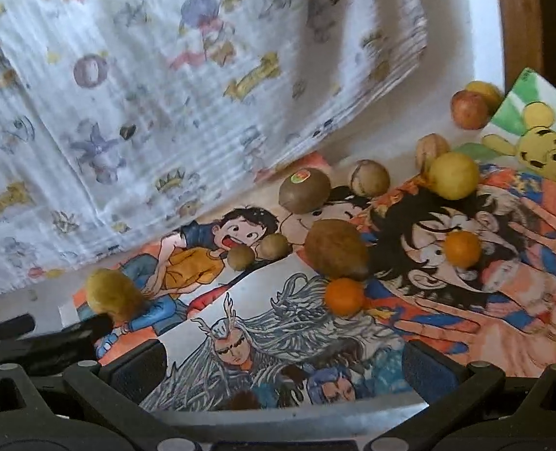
Of pixel (498, 43) and pixel (444, 248), the one sitting further away is pixel (498, 43).
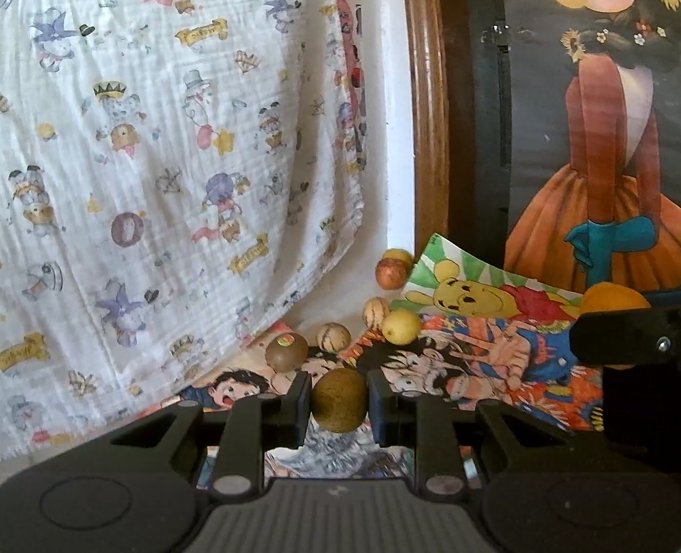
Of pixel (224, 161) and pixel (418, 151), the one sitting further away is pixel (418, 151).
